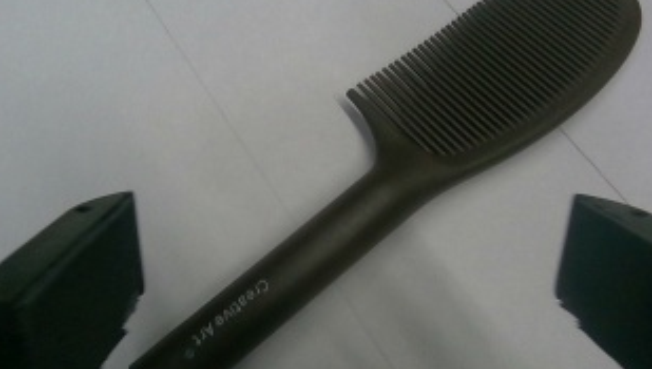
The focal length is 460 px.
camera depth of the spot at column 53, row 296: 0.06 m.
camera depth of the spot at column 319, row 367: 0.14 m.
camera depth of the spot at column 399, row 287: 0.14 m.
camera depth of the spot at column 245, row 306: 0.13 m.
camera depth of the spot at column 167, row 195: 0.15 m.
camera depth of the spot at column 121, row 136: 0.16 m.
